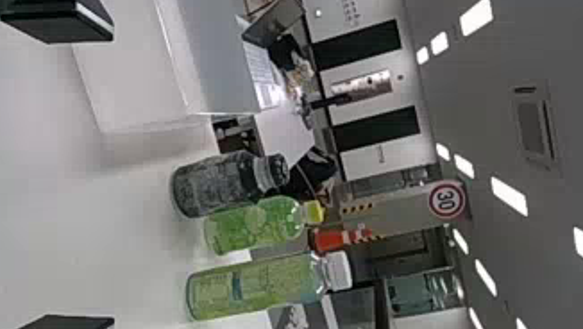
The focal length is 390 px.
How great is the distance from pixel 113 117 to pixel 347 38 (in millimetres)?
7176

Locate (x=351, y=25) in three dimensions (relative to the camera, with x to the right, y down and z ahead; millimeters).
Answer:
(1097, -2535, 7155)

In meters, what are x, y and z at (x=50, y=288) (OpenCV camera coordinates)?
(-0.170, 0.088, 0.272)

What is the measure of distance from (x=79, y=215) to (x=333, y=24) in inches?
290.03

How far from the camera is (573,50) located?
108.67 inches

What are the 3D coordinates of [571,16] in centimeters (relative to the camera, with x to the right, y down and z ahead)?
(198.1, -104.6, 272.0)

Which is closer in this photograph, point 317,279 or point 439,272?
point 317,279

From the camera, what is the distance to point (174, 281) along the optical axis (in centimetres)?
41.9

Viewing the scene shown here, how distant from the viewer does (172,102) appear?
0.34 m

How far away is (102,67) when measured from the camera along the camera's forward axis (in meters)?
0.34

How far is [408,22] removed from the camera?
726.7 cm

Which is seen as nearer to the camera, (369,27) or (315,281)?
(315,281)

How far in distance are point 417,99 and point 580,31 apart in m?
5.02

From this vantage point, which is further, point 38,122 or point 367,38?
point 367,38

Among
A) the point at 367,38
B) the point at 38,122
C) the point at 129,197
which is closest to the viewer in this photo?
the point at 38,122

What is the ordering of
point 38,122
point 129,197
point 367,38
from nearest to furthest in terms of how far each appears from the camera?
point 38,122 < point 129,197 < point 367,38

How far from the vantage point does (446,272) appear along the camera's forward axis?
775.2 cm

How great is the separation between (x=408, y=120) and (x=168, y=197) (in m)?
7.62

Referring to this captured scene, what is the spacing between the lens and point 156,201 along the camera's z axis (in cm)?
42.3

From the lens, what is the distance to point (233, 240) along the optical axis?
0.50 meters

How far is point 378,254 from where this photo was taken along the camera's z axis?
7.30 metres

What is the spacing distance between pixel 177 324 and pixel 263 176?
0.18 m

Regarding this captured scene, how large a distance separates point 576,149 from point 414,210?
164.95 inches
